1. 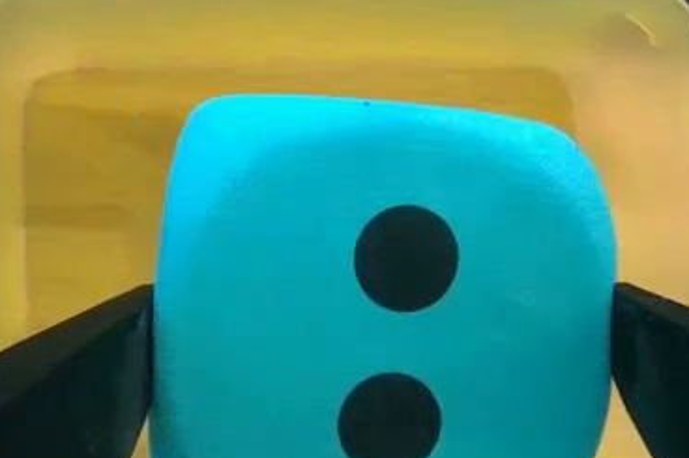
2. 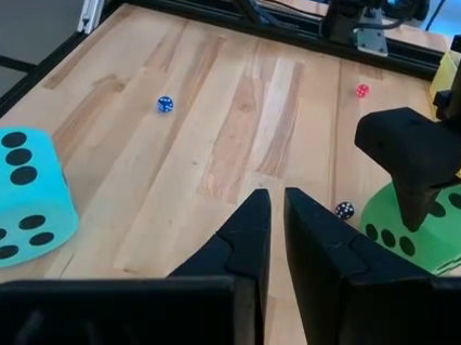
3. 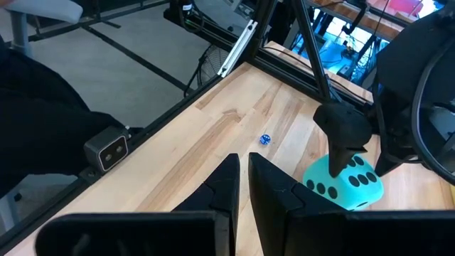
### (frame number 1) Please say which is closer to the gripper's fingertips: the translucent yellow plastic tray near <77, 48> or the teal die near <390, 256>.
The teal die.

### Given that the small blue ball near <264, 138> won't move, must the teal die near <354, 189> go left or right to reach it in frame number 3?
Left.

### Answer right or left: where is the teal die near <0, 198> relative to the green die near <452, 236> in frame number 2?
Left.

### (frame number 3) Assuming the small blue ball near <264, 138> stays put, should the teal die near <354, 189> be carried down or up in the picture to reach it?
Up.

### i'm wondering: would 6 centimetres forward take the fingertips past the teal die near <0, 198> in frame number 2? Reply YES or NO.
NO.

